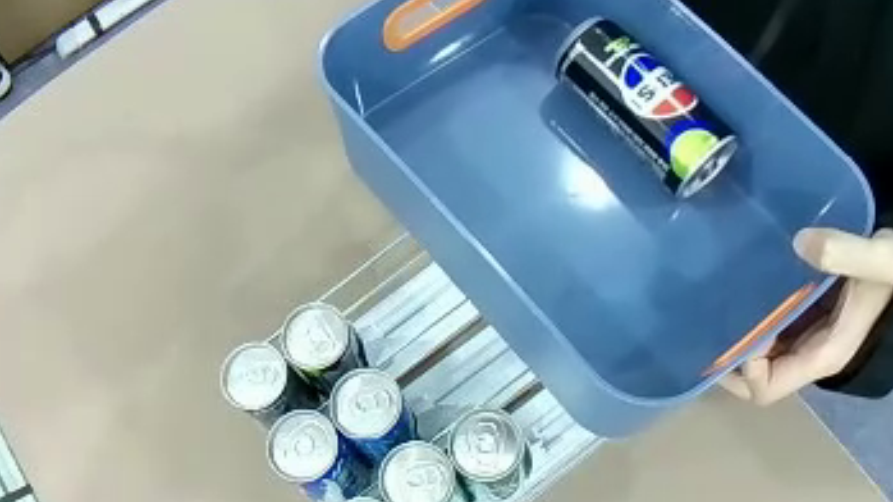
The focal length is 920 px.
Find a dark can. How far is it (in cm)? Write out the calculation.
Pixel: (605, 62)
Edges: (575, 31), (716, 176)
Size in pixels = √((716 − 575)² + (176 − 31)²) = 202 px
True size ≈ 12.2 cm
Distance from the camera = focal length × true size ÷ size in pixels = 920 × 12.2 ÷ 202 = 55.6 cm
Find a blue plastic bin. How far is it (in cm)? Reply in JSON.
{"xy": [633, 290], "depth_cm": 53.0}
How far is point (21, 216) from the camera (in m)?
0.881
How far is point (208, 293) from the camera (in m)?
0.835
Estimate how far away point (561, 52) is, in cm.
54.4
